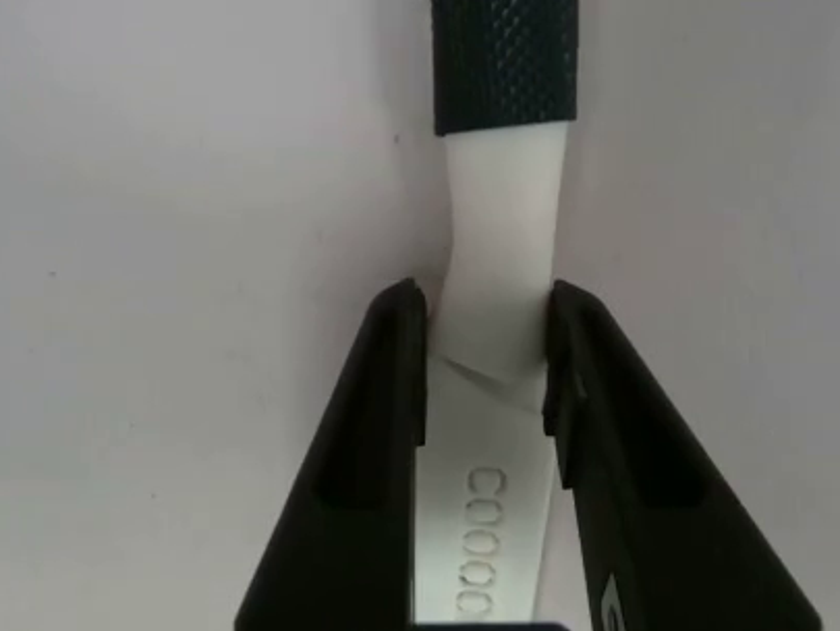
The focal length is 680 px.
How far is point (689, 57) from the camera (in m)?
0.11
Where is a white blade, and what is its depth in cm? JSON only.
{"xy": [492, 260], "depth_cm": 11.5}
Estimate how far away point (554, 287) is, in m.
0.12
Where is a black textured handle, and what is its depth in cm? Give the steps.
Pixel: (502, 42)
Endpoints: (432, 42), (577, 42)
Span in the image = 577 - 432 = 145 px
Real span ≈ 2.3 cm
Distance from the camera = focal length · real span / span in the image = 680 · 2.3 / 145 = 10.8 cm
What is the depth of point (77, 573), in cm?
13.6
